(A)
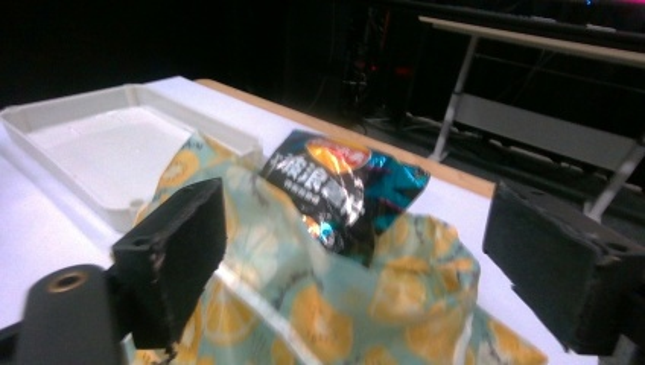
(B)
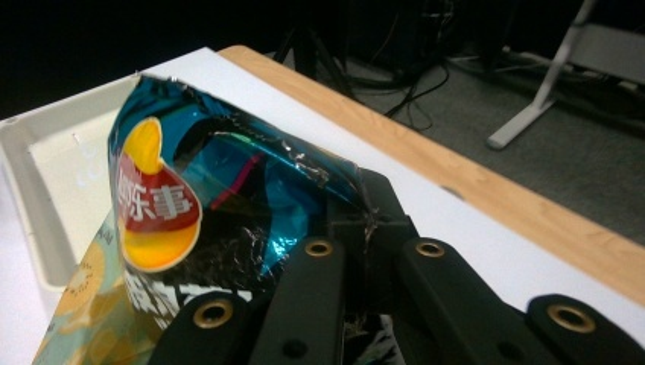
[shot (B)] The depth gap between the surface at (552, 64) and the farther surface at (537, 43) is 35 cm.
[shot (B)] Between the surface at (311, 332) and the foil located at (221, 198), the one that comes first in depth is the surface at (311, 332).
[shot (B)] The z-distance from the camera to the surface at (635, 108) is 146 cm.
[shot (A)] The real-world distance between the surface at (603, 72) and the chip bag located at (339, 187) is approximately 167 cm.
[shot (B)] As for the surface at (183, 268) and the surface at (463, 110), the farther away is the surface at (463, 110).
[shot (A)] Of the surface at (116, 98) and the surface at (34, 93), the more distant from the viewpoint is the surface at (34, 93).
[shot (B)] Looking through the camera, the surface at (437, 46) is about 174 cm away.
